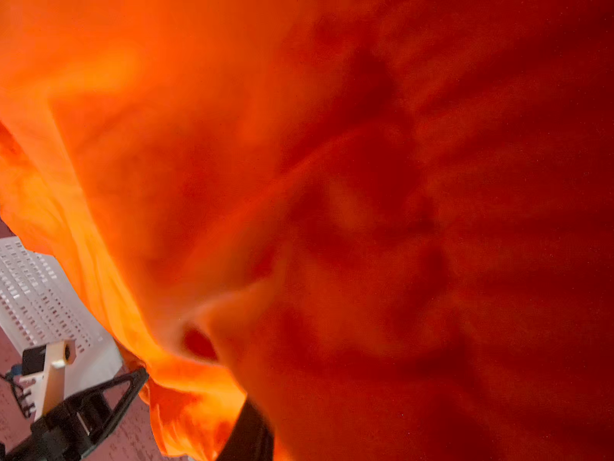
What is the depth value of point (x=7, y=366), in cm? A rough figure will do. 54
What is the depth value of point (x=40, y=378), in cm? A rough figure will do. 30
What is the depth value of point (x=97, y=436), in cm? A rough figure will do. 30
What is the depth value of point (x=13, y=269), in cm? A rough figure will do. 44
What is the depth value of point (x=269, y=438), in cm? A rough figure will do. 7
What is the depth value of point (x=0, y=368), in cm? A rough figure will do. 53
